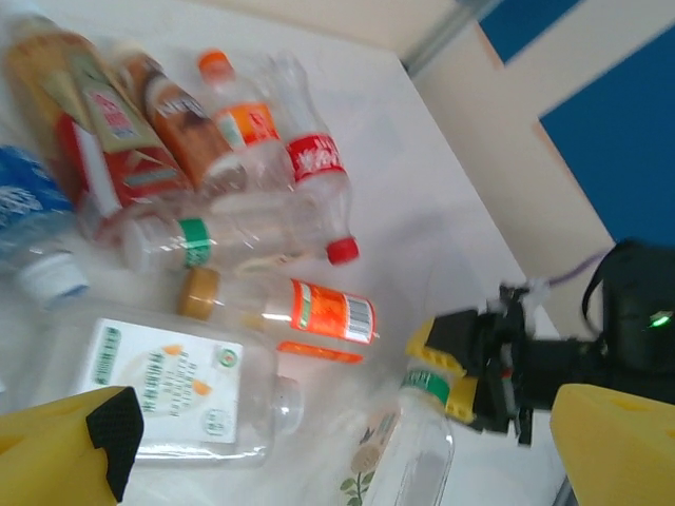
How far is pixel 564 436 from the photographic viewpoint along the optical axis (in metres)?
0.09

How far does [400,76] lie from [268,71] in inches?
14.37

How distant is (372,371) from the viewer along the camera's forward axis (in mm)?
398

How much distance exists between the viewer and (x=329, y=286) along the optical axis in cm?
41.3

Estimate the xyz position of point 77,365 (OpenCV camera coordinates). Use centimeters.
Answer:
(-13.4, 5.8, 21.1)

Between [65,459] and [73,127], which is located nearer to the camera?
[65,459]

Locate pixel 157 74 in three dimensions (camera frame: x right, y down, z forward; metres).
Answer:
(-0.151, -0.149, 0.344)

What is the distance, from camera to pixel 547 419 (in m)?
0.54

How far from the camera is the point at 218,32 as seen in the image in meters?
0.48

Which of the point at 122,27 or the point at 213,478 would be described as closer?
the point at 213,478

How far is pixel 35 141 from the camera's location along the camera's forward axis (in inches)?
11.02

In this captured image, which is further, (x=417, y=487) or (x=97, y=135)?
(x=417, y=487)

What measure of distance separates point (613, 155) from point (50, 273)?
0.73 metres

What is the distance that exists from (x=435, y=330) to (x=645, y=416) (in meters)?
0.28

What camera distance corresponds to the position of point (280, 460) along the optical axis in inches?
12.01

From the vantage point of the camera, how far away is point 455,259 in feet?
1.89

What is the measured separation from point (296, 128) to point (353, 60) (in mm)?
308

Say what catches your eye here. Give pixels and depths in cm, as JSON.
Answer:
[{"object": "white-labelled bottle", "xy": [174, 395], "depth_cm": 23.4}]
